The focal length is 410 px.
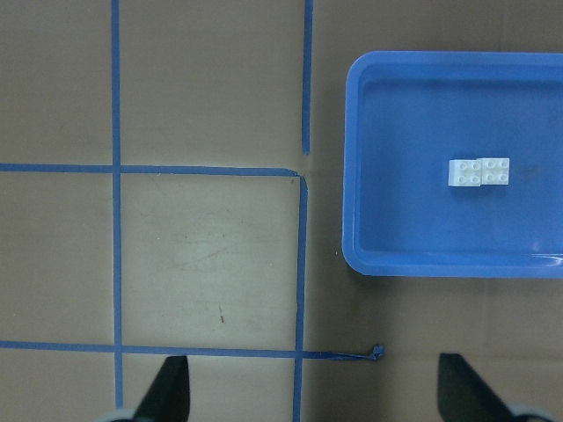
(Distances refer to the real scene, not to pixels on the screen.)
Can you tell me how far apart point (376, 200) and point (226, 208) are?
192 mm

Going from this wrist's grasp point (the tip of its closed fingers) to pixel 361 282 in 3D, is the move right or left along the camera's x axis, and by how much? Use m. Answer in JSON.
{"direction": "right", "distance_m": 0.089}

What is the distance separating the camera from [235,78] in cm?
51.0

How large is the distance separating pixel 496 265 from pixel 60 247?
1.815 ft

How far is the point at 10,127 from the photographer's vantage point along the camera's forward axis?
1.713 ft

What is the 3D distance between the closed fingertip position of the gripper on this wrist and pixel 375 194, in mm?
380

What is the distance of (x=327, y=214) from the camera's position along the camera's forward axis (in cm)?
52.2

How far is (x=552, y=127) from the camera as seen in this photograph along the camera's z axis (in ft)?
1.652

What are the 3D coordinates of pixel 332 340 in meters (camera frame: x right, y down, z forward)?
(0.065, 0.169, 0.537)

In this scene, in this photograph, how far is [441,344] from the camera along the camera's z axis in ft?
1.752

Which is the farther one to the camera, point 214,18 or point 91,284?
point 91,284

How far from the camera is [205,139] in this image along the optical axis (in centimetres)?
51.8

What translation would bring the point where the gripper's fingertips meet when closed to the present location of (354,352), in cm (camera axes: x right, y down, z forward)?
(8.1, 12.8, 37.8)

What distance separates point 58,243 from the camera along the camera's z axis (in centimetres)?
53.4

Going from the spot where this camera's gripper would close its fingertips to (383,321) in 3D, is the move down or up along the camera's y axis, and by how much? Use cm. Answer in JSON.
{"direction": "down", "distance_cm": 8.5}

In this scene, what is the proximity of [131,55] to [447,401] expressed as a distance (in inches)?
20.36

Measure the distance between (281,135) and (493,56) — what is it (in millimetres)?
260

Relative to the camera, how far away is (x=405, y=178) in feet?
1.686

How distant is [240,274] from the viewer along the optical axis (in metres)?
0.533

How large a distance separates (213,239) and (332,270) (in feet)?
0.525

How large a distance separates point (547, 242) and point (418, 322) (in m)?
0.192

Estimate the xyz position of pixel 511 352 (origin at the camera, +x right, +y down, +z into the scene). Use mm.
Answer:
(298, 184, 533)

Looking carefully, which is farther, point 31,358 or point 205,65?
point 31,358

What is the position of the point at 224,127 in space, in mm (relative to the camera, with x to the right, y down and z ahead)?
(-75, -108, 516)

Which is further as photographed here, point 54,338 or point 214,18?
point 54,338
